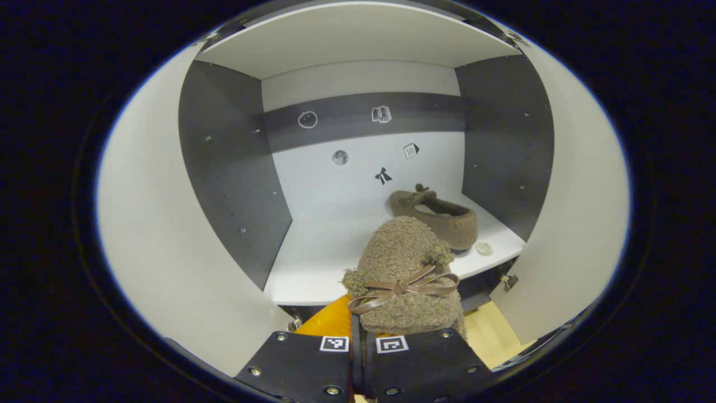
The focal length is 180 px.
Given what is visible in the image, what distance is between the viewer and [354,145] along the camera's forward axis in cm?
55.8

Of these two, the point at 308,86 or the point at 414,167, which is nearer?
the point at 308,86

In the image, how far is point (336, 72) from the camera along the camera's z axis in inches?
17.05

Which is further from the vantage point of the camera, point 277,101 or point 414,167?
point 414,167

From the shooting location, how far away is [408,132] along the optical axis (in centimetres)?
54.5

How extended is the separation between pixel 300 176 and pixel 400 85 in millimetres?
500

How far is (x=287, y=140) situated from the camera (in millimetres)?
523

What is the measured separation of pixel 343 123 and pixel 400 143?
20.2 centimetres

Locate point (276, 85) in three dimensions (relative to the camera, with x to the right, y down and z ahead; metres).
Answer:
(-0.273, -0.446, 0.424)

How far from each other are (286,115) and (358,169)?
0.326 metres

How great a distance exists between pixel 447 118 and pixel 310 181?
0.558 m

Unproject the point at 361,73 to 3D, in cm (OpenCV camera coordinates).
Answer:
(0.9, -49.0, 44.0)

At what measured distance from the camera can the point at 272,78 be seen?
40.6 centimetres

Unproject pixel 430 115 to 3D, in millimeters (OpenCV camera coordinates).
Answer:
(253, -349, 516)

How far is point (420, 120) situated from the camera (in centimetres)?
52.5

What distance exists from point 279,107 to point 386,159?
0.416 metres

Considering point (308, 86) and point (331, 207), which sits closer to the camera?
point (308, 86)

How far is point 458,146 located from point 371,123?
0.342m

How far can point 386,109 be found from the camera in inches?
19.92

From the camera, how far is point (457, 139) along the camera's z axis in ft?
1.817

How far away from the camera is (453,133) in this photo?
0.543 metres
